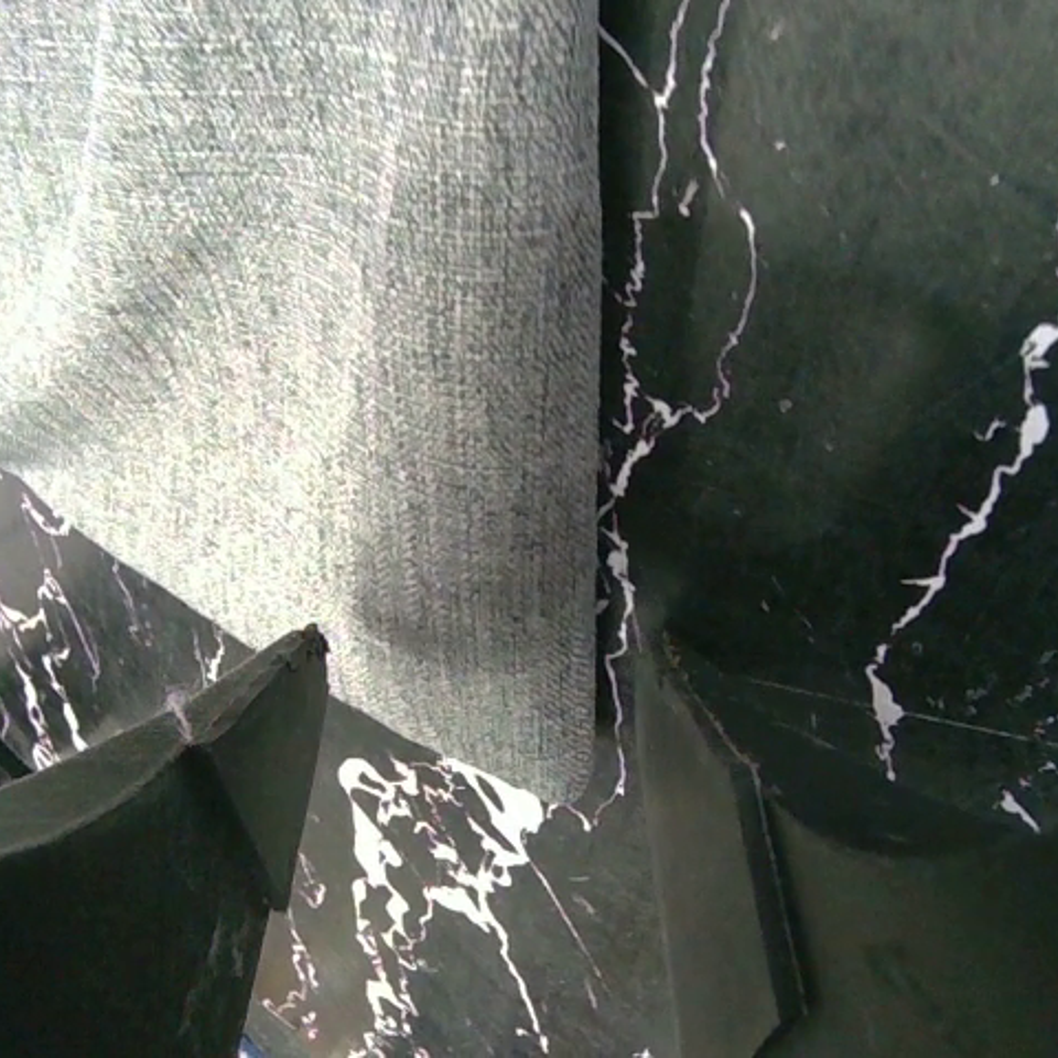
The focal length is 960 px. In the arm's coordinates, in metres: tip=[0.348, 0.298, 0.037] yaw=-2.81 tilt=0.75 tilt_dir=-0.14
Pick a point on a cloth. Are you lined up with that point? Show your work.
Cloth: pixel (221, 214)
Spot straight below the gripper: (487, 641)
Offset right in the picture ≈ -0.056 m
Offset up in the picture ≈ 0.057 m
Picture right, in the arm's axes = (cos(yaw), sin(yaw)) = (cos(-2.81), sin(-2.81)) = (-0.946, -0.326)
Picture up, in the arm's axes = (-sin(yaw), cos(yaw)) = (0.326, -0.946)
Move = offset right * picture right + offset up * picture up = -0.056 * (-0.946, -0.326) + 0.057 * (0.326, -0.946) = (0.072, -0.036) m
Target = tip + move = (0.348, 0.298) + (0.072, -0.036) = (0.420, 0.262) m
Distance to move = sqrt(0.072^2 + (-0.036)^2) = 0.080 m
Lined up (within 0.02 m)? 0.080 >= 0.02, so no
